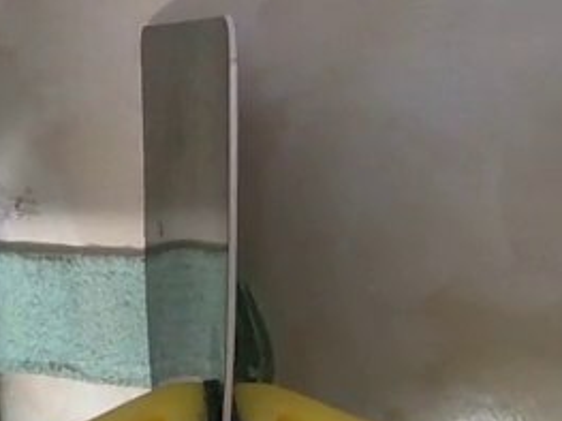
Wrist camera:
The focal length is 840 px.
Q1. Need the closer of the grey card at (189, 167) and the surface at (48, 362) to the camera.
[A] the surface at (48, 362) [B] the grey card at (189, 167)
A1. B

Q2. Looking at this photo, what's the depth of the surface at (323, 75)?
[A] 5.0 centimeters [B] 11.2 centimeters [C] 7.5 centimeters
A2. B

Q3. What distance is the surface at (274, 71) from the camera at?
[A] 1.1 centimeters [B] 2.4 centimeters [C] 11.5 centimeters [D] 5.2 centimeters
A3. C

